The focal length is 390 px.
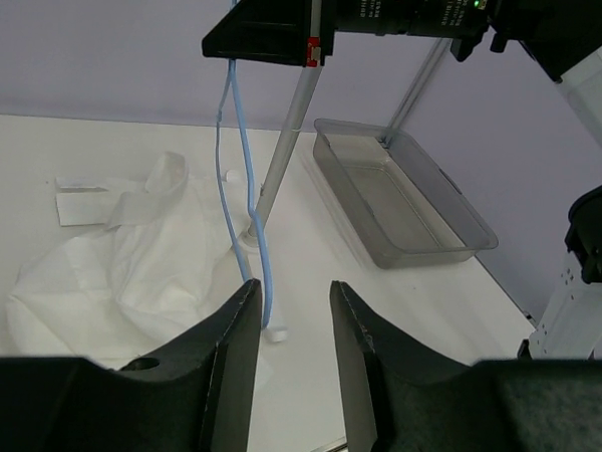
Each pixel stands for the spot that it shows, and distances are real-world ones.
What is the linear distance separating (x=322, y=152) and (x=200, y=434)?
86.8cm

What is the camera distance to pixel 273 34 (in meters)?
0.29

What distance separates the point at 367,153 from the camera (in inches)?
42.90

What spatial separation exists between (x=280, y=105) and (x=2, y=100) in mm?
572

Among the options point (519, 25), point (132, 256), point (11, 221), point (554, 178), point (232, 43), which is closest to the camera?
point (519, 25)

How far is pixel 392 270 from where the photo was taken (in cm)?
77.6

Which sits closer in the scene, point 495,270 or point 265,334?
point 265,334

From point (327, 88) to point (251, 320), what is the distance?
0.98m

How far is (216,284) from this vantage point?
61.1 centimetres

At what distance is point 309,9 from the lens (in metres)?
0.27

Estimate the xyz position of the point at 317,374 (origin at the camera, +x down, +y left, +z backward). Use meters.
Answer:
(0.214, -0.024, -0.561)

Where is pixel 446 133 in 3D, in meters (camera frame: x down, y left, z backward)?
(-0.251, -0.395, -1.056)

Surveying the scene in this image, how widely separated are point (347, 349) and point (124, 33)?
2.645ft

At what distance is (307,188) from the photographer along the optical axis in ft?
2.86

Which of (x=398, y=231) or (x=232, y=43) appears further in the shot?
(x=398, y=231)

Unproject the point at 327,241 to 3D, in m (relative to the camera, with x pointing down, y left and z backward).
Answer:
(0.031, -0.052, -0.770)

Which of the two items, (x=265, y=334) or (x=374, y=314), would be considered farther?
(x=265, y=334)

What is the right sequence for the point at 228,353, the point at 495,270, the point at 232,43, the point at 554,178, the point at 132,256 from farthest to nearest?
the point at 495,270 > the point at 554,178 > the point at 132,256 > the point at 232,43 > the point at 228,353

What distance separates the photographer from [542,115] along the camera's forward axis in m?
0.84

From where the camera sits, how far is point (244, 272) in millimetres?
632

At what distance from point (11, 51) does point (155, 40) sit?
0.24 m

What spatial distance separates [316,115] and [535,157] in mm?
539

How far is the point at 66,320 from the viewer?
0.43 m
